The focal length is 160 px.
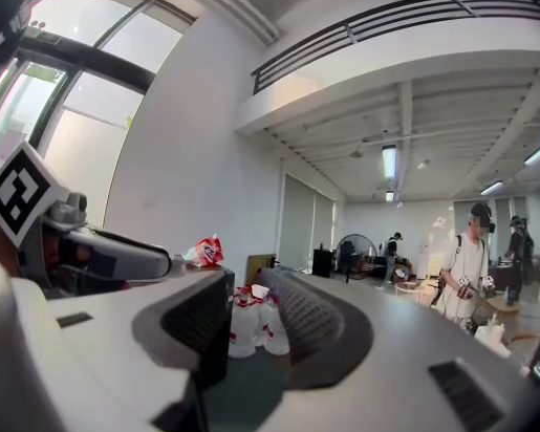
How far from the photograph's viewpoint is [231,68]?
1.792 metres

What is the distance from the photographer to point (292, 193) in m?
3.419

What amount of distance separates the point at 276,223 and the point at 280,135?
1.510 metres

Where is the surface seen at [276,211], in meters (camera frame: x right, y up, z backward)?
(0.112, 0.080, -2.769)

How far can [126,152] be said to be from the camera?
1.000 meters

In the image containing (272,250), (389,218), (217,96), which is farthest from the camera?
(389,218)

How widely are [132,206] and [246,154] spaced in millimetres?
1609

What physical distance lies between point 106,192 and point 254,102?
205.2cm

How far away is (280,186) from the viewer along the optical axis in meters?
2.824

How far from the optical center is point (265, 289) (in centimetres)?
154.9

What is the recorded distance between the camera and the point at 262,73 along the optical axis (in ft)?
6.540

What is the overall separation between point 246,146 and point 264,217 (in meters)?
1.138

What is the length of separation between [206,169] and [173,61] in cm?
144.9

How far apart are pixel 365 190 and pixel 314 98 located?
448.6cm

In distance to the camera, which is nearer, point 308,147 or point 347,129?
point 347,129

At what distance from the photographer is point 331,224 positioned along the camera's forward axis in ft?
18.063

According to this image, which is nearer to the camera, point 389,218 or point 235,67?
point 235,67

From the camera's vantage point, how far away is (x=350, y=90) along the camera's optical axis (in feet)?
3.576

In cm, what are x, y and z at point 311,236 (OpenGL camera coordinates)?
(112.5, -55.8, -424.6)

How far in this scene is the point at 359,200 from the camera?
16.898ft

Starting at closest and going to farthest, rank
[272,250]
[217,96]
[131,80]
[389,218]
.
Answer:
[131,80] < [217,96] < [272,250] < [389,218]

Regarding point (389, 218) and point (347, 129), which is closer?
point (347, 129)

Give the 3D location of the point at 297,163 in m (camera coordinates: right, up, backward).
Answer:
(0.578, 1.082, -3.135)
